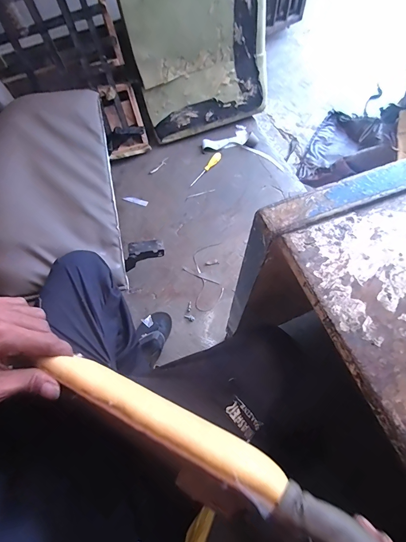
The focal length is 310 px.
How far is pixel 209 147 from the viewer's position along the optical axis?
1.407 meters

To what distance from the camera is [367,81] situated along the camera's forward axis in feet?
5.936

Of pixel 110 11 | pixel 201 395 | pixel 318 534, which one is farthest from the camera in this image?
pixel 110 11

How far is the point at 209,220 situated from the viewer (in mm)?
1284

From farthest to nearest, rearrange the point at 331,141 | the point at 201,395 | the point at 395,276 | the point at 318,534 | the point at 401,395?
1. the point at 331,141
2. the point at 201,395
3. the point at 395,276
4. the point at 401,395
5. the point at 318,534

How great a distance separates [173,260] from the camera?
1.198m

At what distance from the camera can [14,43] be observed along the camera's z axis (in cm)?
105.8

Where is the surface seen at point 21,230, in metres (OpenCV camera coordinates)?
(-0.429, -0.096, 0.721)

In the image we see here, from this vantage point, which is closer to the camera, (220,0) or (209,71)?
(220,0)

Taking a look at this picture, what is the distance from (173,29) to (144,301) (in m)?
1.054

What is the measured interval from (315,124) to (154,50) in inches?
36.89

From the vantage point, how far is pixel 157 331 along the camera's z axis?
3.506 feet

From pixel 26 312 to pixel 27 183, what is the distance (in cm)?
59.0

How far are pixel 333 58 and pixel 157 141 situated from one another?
1.317m

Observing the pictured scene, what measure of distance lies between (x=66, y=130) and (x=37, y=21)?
0.508m

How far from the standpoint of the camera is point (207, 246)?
1230 millimetres

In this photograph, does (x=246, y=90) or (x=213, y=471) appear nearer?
(x=213, y=471)

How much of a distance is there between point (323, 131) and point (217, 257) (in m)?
0.993

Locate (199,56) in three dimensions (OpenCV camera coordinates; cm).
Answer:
(-1.4, -88.9, 126.8)

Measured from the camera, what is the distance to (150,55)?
120.7 cm

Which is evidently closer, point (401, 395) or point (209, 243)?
point (401, 395)

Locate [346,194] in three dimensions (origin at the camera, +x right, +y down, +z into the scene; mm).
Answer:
(212, -113, 451)

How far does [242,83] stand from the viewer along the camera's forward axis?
1.384 metres
